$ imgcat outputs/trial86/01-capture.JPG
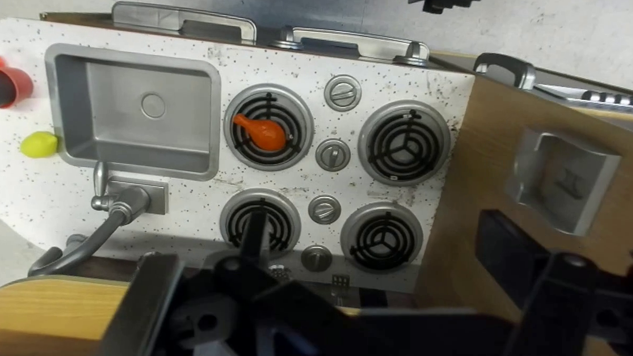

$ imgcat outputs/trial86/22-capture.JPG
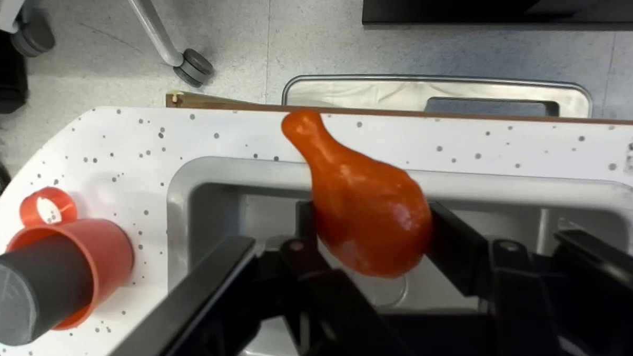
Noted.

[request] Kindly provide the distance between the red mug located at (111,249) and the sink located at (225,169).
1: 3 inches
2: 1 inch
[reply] 1
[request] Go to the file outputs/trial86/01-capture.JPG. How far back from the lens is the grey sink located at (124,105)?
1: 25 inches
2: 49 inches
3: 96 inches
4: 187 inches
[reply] 1
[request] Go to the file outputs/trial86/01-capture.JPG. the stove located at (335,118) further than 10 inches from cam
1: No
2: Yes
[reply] 2
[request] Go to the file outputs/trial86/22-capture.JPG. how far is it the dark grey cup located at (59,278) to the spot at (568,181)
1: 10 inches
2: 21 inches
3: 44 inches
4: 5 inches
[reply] 1
